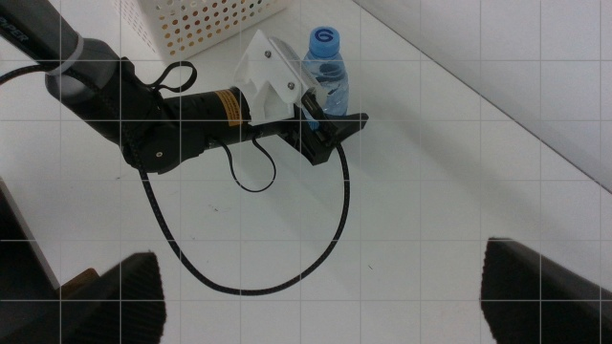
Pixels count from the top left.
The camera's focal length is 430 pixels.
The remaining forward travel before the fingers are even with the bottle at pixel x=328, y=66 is 14.9 inches.
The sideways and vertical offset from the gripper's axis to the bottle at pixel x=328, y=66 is 0.7 inches right and 0.8 inches up.
